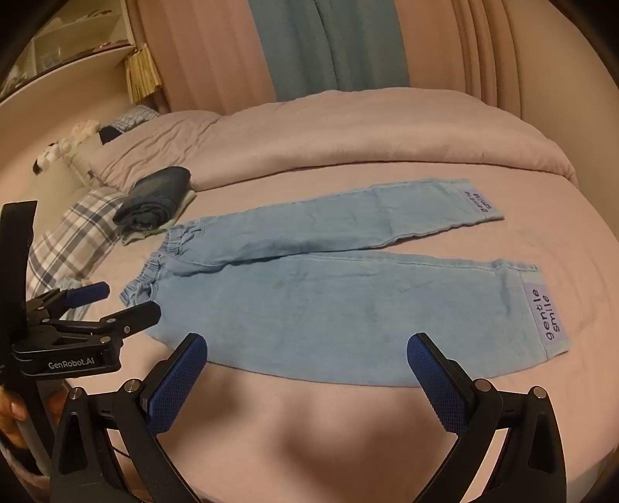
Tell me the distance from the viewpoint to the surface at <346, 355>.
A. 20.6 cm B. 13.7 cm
A. 20.6 cm
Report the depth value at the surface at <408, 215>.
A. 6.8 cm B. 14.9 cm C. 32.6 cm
C. 32.6 cm
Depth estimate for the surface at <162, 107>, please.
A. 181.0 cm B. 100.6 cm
B. 100.6 cm
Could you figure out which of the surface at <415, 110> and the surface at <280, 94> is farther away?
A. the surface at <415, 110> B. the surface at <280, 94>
B. the surface at <280, 94>
